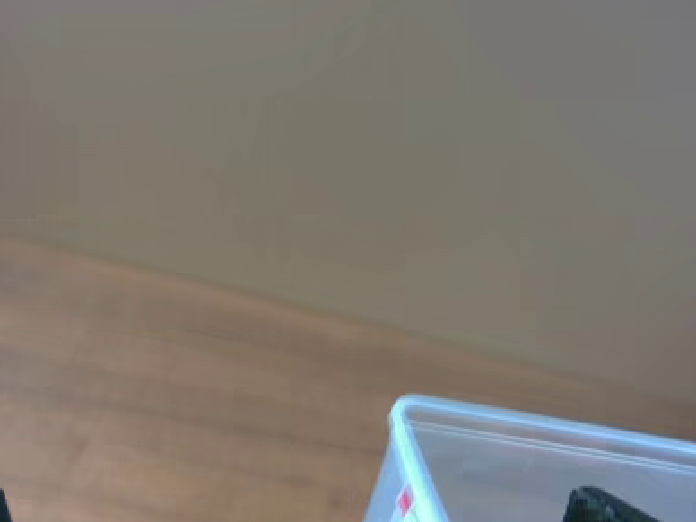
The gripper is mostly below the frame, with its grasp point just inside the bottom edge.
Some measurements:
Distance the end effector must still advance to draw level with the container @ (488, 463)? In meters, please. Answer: 0.206 meters
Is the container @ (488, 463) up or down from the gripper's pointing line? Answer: down
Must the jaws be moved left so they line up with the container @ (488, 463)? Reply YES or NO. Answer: NO
